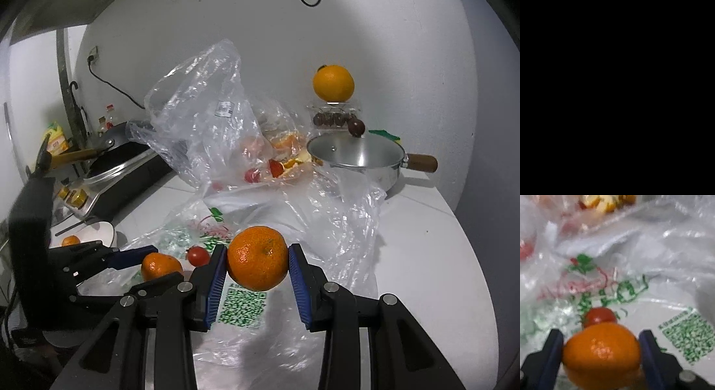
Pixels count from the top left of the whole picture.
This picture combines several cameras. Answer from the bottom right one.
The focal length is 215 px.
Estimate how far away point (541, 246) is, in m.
0.201
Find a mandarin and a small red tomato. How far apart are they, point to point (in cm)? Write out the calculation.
Mandarin: pixel (601, 361), depth: about 10.2 cm
Small red tomato: pixel (599, 316), depth: about 16.9 cm
Difference across the image: about 1.2 cm
Depth difference = 16.9 - 10.2 = 6.7 cm
Straight-line distance = sqrt(difference across the image^2 + depth difference^2) = sqrt(1.2^2 + 6.7^2) = 6.8 cm
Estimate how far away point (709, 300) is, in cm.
19.4
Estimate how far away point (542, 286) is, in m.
0.198
